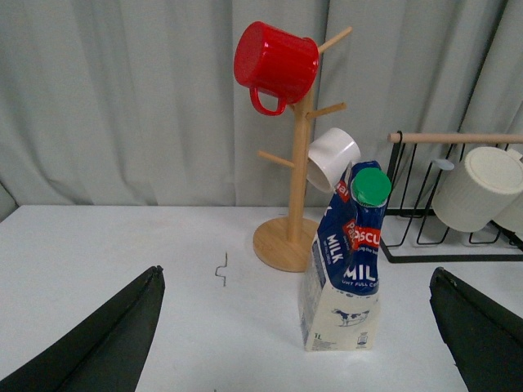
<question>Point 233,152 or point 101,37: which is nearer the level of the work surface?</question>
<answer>point 233,152</answer>
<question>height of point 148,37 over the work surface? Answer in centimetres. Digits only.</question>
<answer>29.1</answer>
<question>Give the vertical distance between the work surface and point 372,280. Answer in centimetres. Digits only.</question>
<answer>12.7</answer>
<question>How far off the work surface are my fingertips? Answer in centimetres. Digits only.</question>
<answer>25.6</answer>
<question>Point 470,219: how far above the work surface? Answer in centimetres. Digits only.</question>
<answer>8.1</answer>
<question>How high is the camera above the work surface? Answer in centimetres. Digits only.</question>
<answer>32.7</answer>
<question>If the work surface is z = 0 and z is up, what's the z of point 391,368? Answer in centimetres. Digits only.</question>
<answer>0.0</answer>
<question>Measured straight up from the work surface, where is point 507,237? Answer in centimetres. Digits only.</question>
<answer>0.0</answer>
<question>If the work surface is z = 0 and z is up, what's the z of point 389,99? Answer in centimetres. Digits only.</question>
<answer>21.0</answer>
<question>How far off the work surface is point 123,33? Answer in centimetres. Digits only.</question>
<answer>29.5</answer>
